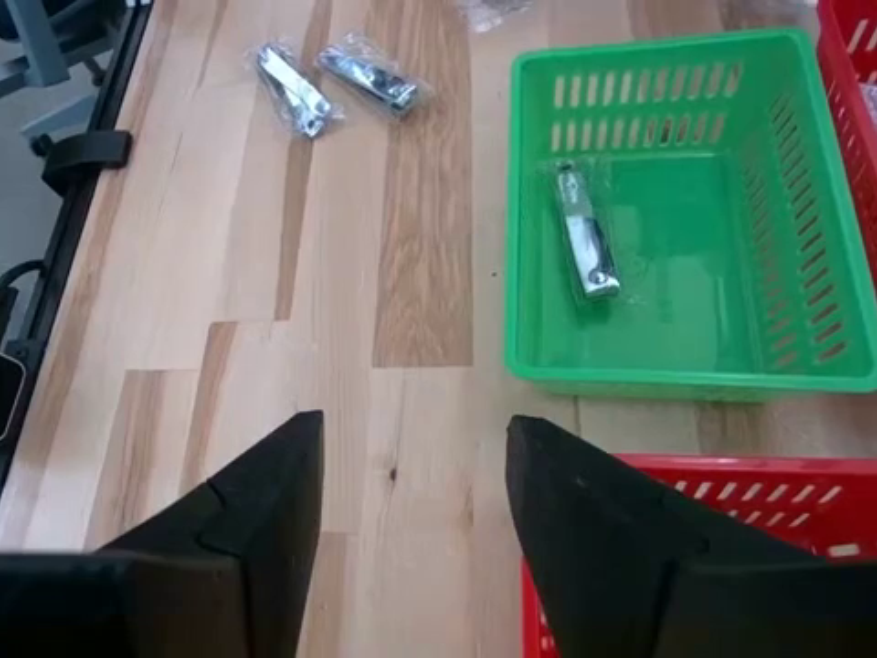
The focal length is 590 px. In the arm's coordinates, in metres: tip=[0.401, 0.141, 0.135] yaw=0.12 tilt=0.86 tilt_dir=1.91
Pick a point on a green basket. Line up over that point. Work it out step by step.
Green basket: pixel (742, 320)
Where the gripper would land: (470, 541)
Offset right in the image ≈ 0.119 m
Offset up in the image ≈ 0.083 m
Image right, in the arm's axes = (cos(yaw), sin(yaw)) = (cos(0.12), sin(0.12)) = (0.993, 0.120)
Image up, in the arm's axes = (-sin(yaw), cos(yaw)) = (-0.120, 0.993)
Move = offset right × image right + offset up × image up = 0.119 × (0.993, 0.120) + 0.083 × (-0.120, 0.993) = (0.108, 0.097) m
New position = tip + move = (0.401, 0.141) + (0.108, 0.097) = (0.509, 0.238) m
Length of the move = √(0.108² + 0.097²) = 0.145 m
Already lined up (within 0.02 m)? 0.145 ≥ 0.02, so no
